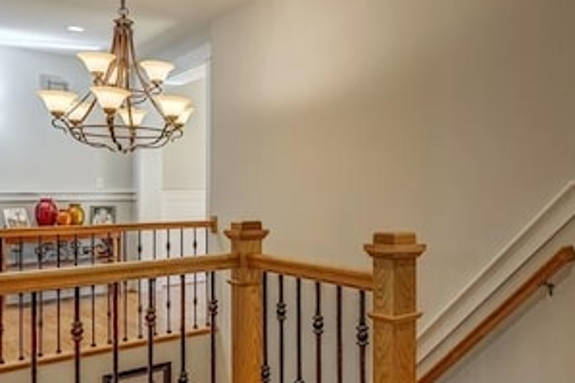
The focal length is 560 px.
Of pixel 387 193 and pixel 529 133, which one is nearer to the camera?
pixel 529 133

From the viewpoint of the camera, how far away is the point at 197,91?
780 centimetres

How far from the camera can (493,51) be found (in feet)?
8.18

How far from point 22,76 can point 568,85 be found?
232 inches

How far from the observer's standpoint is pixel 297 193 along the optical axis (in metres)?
3.99

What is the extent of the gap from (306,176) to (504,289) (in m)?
1.82

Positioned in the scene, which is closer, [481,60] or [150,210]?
[481,60]

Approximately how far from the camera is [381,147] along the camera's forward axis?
3.21 meters

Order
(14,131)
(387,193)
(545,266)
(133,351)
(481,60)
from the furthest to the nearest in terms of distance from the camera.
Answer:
(14,131), (133,351), (387,193), (481,60), (545,266)

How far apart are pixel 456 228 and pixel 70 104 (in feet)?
7.21

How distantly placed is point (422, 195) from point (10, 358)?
3298 mm

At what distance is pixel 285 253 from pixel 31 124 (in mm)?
3779

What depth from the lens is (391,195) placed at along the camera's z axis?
3.13m

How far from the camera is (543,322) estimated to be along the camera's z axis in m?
2.22

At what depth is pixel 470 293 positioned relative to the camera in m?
2.56

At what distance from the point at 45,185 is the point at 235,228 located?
493cm

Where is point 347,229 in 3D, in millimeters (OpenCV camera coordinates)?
(393, 243, 3494)

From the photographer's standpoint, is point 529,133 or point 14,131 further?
point 14,131

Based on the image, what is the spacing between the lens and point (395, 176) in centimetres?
311

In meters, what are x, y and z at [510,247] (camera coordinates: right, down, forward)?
(1.00, 0.25, 2.34)

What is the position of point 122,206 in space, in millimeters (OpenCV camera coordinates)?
(-1823, 189, 7102)

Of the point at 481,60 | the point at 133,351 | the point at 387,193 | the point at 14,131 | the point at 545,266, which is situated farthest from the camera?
the point at 14,131

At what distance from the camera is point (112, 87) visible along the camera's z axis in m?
3.13
